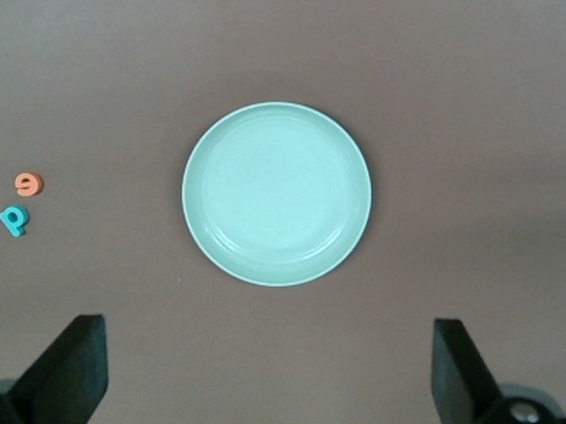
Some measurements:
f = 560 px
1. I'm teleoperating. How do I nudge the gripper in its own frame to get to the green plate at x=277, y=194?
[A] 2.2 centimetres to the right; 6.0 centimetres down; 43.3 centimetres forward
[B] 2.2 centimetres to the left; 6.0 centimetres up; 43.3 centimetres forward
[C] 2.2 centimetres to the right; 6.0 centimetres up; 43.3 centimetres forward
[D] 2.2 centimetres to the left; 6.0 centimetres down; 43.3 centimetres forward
D
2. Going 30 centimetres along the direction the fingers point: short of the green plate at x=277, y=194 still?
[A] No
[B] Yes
B
